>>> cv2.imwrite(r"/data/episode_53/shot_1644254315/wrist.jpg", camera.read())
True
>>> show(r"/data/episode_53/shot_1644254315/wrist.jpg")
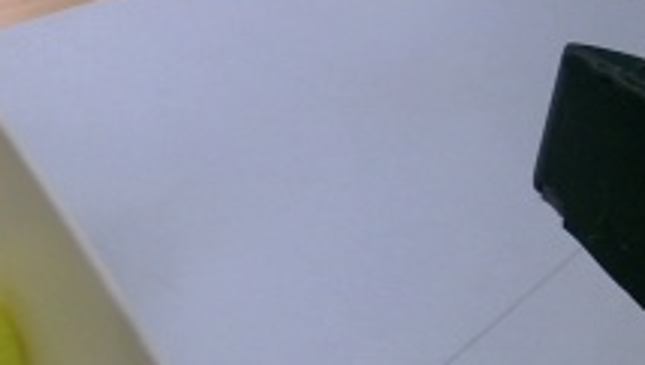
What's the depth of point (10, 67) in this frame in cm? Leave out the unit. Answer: 35.0
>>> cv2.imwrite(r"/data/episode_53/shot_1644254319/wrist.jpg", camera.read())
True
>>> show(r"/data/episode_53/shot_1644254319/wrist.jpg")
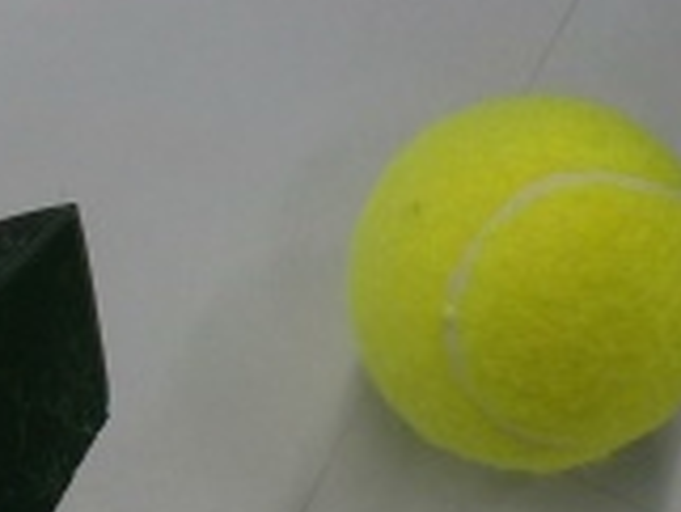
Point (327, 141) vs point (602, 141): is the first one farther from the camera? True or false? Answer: true
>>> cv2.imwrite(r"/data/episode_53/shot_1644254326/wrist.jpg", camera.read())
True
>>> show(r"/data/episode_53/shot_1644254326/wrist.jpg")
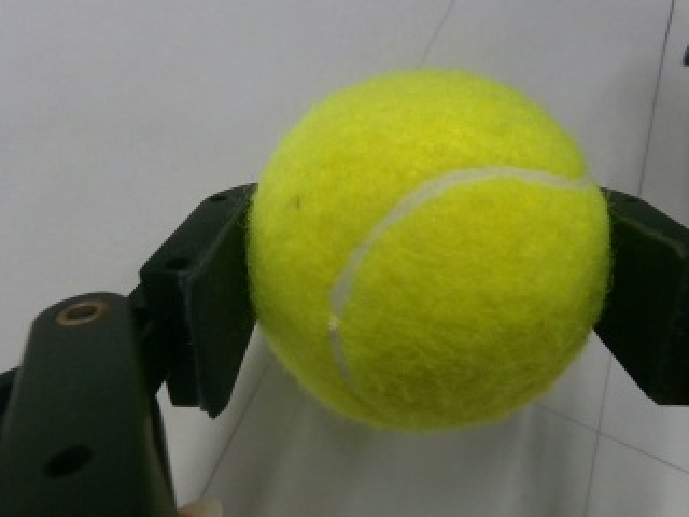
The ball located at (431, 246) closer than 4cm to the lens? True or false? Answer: false
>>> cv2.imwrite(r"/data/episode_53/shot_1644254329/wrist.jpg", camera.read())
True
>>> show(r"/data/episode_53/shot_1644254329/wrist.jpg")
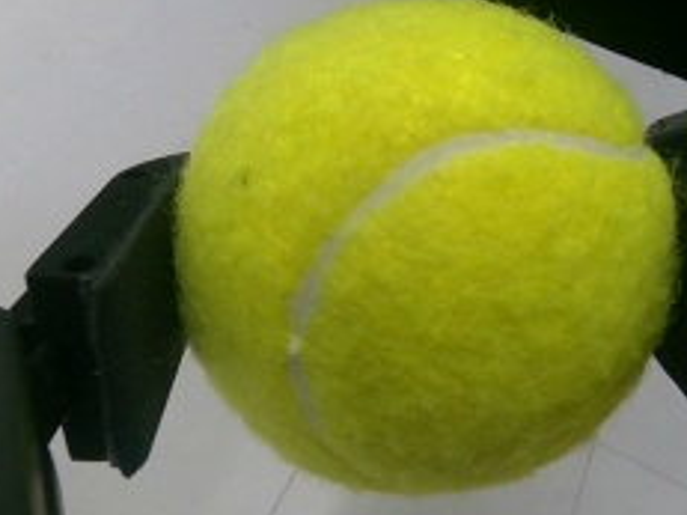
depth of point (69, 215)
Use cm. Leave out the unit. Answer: 27.2
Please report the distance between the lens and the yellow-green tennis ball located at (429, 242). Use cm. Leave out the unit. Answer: 5.5
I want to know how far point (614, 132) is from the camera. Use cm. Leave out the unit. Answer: 6.2
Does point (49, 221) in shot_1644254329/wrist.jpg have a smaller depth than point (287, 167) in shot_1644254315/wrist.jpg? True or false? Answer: true
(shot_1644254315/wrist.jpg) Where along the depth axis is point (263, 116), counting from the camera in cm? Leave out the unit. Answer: 38.8
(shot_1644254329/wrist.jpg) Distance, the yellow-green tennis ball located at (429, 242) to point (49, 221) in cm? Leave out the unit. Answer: 24.9
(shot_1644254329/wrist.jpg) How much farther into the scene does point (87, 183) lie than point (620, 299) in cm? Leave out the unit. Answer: 22.1
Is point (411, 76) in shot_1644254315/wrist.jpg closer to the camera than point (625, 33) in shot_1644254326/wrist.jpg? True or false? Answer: false
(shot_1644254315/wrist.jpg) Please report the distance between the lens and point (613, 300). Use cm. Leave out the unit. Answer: 38.4
